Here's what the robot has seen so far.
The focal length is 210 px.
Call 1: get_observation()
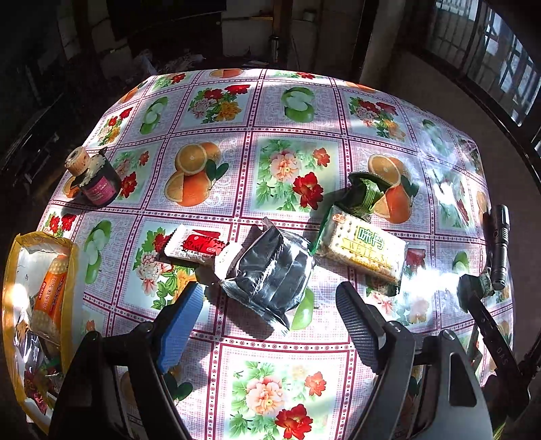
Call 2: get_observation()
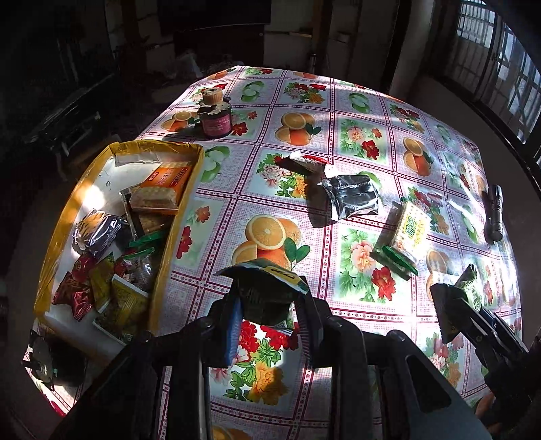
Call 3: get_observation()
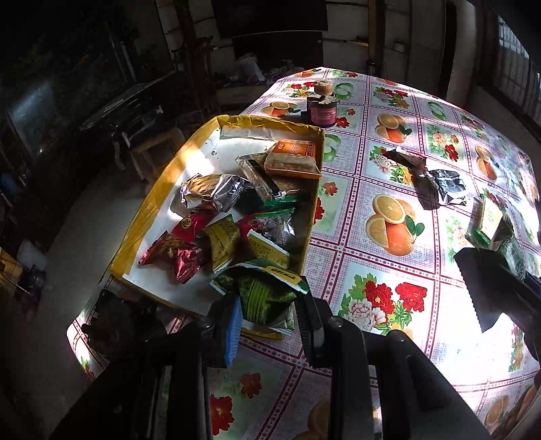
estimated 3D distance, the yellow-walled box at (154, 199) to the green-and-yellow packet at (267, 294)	20.4 centimeters
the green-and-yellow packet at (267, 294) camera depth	10.0 centimeters
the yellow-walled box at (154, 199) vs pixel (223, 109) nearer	The yellow-walled box at (154, 199)
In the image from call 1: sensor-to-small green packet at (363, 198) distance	19.4 centimeters
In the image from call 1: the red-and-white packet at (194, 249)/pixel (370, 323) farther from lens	The red-and-white packet at (194, 249)
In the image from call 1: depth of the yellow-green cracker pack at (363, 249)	18.8 centimeters
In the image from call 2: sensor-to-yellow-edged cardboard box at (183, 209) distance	22.4 centimeters
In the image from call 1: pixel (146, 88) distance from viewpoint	31.1 centimeters
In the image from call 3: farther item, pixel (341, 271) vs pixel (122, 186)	Pixel (122, 186)
